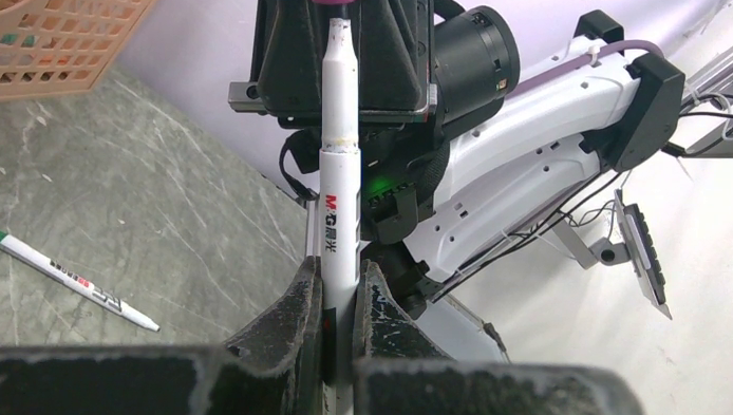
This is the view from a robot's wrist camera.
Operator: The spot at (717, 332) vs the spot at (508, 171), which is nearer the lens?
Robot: spot at (508, 171)
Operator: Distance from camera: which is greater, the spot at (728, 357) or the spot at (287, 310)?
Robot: spot at (728, 357)
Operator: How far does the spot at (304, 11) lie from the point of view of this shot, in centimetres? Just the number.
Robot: 11.3
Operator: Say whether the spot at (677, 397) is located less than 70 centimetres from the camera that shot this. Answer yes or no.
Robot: No
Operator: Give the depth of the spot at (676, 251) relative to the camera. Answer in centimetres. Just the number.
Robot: 119.7
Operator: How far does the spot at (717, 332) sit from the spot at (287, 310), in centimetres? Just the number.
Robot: 178.8
